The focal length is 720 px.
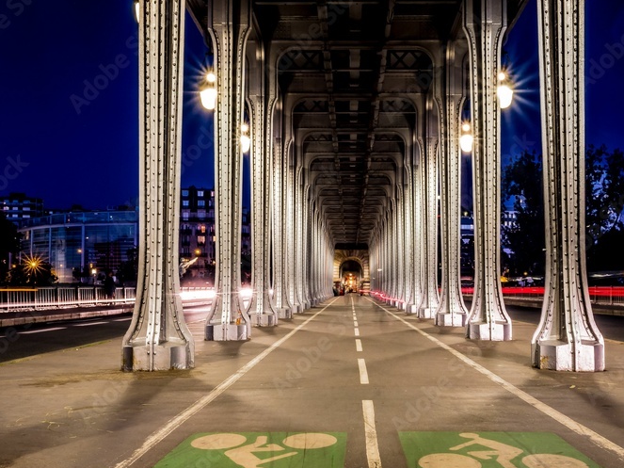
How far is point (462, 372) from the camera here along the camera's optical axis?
1244 cm

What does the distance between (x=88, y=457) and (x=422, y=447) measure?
9.87 ft

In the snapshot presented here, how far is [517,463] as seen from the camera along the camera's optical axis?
19.6 ft

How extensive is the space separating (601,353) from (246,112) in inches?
1118

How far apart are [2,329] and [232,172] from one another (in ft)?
40.5

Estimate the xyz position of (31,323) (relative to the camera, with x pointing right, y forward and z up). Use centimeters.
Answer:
(-1212, 3257, -386)

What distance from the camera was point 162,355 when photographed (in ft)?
42.5

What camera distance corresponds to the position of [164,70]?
13.8m

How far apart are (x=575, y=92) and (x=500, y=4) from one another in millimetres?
9891

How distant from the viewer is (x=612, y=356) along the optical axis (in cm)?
1476

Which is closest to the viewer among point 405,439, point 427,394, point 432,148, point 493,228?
point 405,439

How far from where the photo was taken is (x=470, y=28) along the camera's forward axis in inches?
873

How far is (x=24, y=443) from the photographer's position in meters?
7.26

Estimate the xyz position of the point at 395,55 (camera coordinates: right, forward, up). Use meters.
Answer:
(4.10, 34.90, 8.77)

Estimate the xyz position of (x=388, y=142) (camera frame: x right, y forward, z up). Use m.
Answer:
(5.46, 51.19, 6.54)

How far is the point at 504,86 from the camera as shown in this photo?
1786 cm

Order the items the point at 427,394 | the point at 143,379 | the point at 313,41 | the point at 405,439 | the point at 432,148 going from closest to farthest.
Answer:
the point at 405,439
the point at 427,394
the point at 143,379
the point at 313,41
the point at 432,148

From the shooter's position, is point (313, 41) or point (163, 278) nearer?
point (163, 278)

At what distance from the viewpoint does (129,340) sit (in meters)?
13.1

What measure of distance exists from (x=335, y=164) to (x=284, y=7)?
27.4m

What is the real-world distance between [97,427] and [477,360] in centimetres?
858

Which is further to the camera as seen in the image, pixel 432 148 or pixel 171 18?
pixel 432 148

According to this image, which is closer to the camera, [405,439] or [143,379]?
[405,439]
